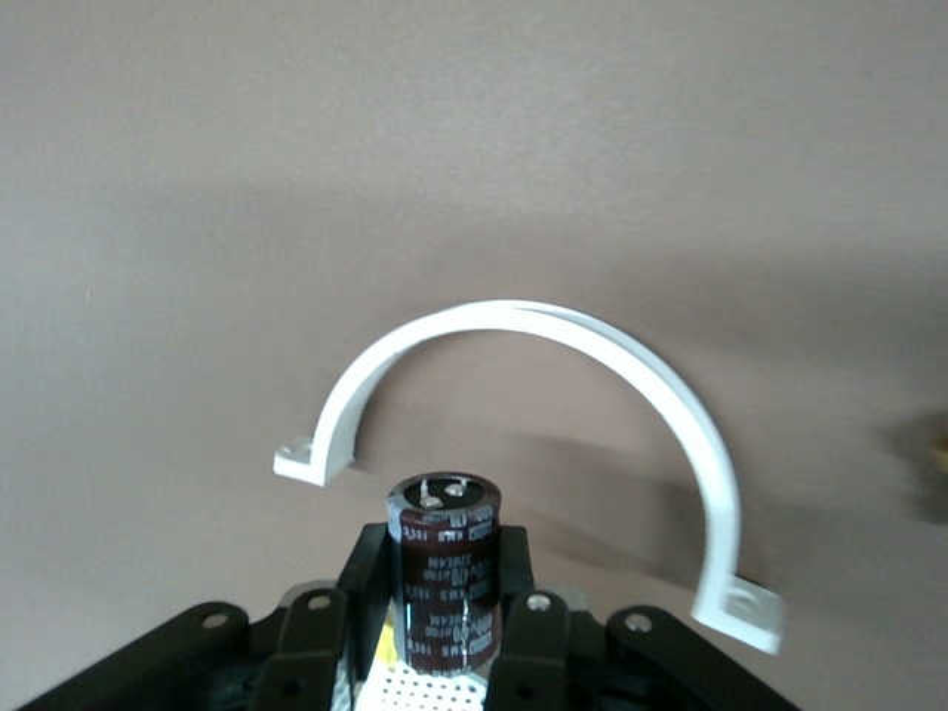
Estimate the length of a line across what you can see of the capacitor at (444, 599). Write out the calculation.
Actual span ≈ 5.3 cm
Edge pixels: (443, 473), (445, 674)
Apparent span = sqrt((445 - 443)^2 + (674 - 473)^2) = 201 px
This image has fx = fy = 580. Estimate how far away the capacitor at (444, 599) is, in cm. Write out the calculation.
Distance = focal length * actual span / apparent span = 580 * 5.3 / 201 = 15.3 cm
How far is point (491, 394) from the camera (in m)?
0.225
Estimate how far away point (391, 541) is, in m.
0.154
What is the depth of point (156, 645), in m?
0.102
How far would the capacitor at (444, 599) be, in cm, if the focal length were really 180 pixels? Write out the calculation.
Distance = focal length * actual span / apparent span = 180 * 5.3 / 201 = 4.7 cm
